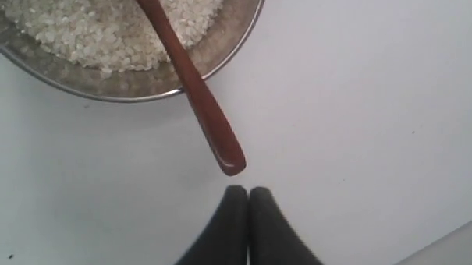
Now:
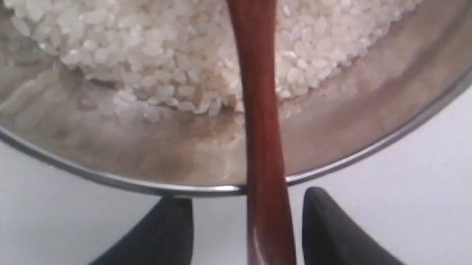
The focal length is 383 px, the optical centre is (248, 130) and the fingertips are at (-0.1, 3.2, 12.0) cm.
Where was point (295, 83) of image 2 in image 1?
[192, 35]
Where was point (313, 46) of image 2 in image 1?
[192, 12]
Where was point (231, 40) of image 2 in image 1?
[147, 22]
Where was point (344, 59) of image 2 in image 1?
[212, 13]
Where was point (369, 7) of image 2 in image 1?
out of view
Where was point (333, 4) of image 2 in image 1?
out of view
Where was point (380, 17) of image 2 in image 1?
out of view
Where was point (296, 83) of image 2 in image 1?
[193, 35]
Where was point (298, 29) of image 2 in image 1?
[180, 5]
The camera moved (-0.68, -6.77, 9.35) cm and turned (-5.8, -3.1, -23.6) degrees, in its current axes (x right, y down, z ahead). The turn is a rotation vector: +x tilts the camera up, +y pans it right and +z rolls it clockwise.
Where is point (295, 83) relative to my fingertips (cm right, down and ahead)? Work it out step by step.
Match in image 1: (192, 35)
Lens distortion: small
Corrected for the turn = (192, 35) rotated by (5.8, 3.1, 23.6) degrees = (263, -17)
Shift in y = -17 - 83 = -100 px
Pixels from centre = -17 - 130 = -147 px
Depth = (focal length * move down - pixels from centre * move ahead) / shift = (383 * (-6.77) - (-147) * 9.35) / (-100) = (-2592.91 - (-1374.45)) / (-100) = -1218.46 / (-100) = 12.2 cm
Right of the camera = (x - centre x) * depth / focal length = (295 - 248) * 12.2 / 383 = 1.5 cm
Down from the camera = (y - centre y) * depth / focal length = (83 - 130) * 12.2 / 383 = -1.5 cm
From the fingertips = (right, down, depth) - fingertips = (1.5, -1.5, 12.2) - (-0.1, 3.2, 12.0) = (1.6, -4.7, 0.2) cm
Between the fingers? no
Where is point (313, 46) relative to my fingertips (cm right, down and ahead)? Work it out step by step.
Match in image 1: (192, 12)
Lens distortion: small
Corrected for the turn = (192, 12) rotated by (5.8, 3.1, 23.6) degrees = (272, -39)
Shift in y = -39 - 46 = -85 px
Pixels from centre = -39 - 130 = -169 px
Depth = (focal length * move down - pixels from centre * move ahead) / shift = (383 * (-6.77) - (-169) * 9.35) / (-85) = (-2592.91 - (-1580.15)) / (-85) = -1012.76 / (-85) = 11.9 cm
Right of the camera = (x - centre x) * depth / focal length = (313 - 248) * 11.9 / 383 = 2.0 cm
Down from the camera = (y - centre y) * depth / focal length = (46 - 130) * 11.9 / 383 = -2.6 cm
From the fingertips = (right, down, depth) - fingertips = (2.0, -2.6, 11.9) - (-0.1, 3.2, 12.0) = (2.1, -5.8, -0.1) cm
Between the fingers? no
